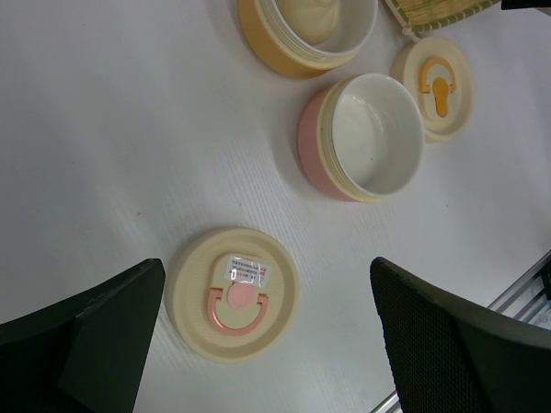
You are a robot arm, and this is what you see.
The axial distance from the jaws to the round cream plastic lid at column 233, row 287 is 6.9 cm.
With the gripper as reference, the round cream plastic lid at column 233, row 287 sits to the left.
